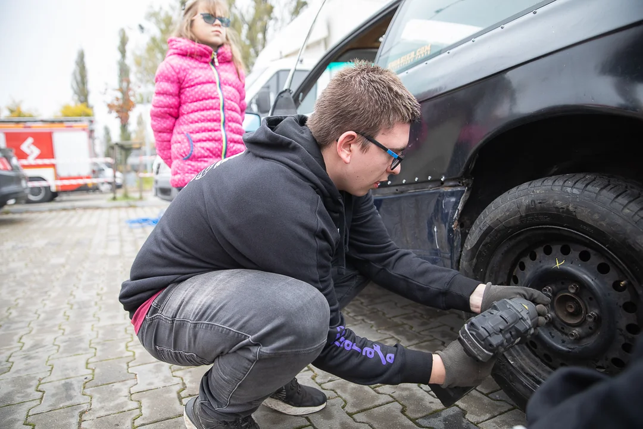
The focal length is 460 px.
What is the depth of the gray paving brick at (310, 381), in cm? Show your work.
Edge pixels: (300, 372), (338, 397)
Real size ≈ 20.7 cm
Size in the image = √((338 - 300)² + (397 - 372)²) = 45 px
Distance from the camera = focal length × real size / size in the image = 460 × 20.7 / 45 = 211.6 cm
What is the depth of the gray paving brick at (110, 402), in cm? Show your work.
Edge pixels: (84, 414), (138, 413)
Real size ≈ 23.1 cm
Size in the image = √((138 - 84)² + (414 - 413)²) = 54 px
Distance from the camera = focal length × real size / size in the image = 460 × 23.1 / 54 = 196.8 cm
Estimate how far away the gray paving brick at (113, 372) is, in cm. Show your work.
Edge pixels: (85, 384), (134, 375)
Real size ≈ 24.3 cm
Size in the image = √((134 - 85)² + (384 - 375)²) = 50 px
Distance from the camera = focal length × real size / size in the image = 460 × 24.3 / 50 = 223.6 cm
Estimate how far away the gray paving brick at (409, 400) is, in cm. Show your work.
Edge pixels: (375, 388), (444, 408)
Real size ≈ 29.3 cm
Size in the image = √((444 - 375)² + (408 - 388)²) = 72 px
Distance from the camera = focal length × real size / size in the image = 460 × 29.3 / 72 = 187.2 cm
